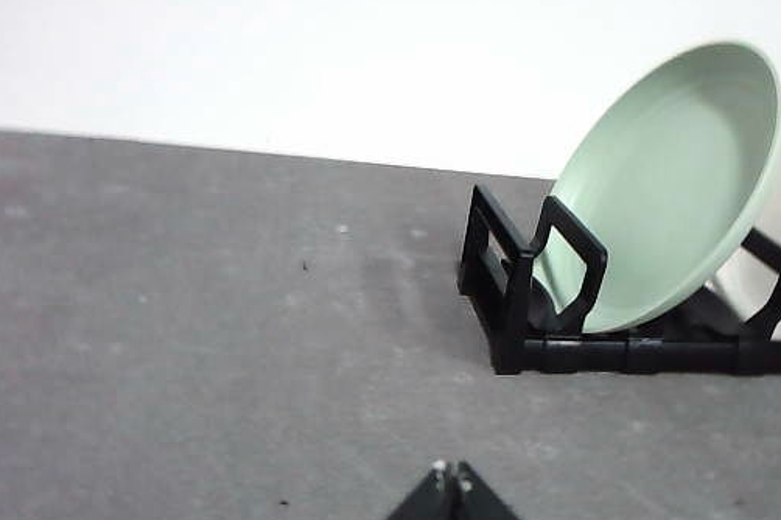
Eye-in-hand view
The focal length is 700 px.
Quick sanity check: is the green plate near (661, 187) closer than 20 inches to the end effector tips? Yep.
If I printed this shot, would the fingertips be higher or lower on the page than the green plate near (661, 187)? Lower.
